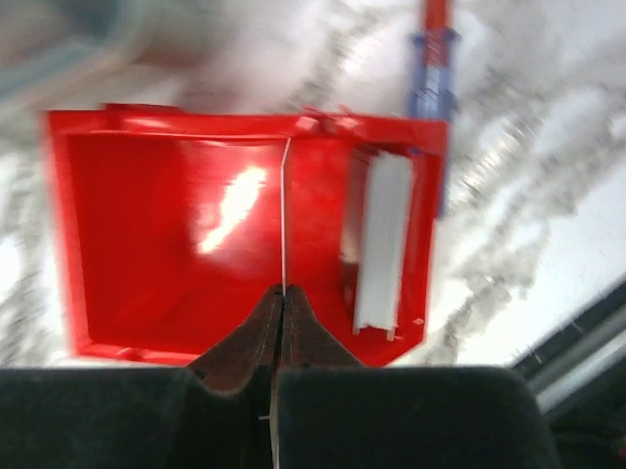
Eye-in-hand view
spatial distance the point at (494, 97) to the point at (610, 36) (m):
0.060
spatial distance the point at (217, 53) to the point at (394, 173) (m):
0.129
spatial distance the point at (488, 163) to the point at (555, 349) (m):
0.129
lens-to-point at (555, 349) distance (m):
0.267
the point at (217, 53) z distance from camera (m):
0.239
the point at (435, 212) range from camera (m):
0.195
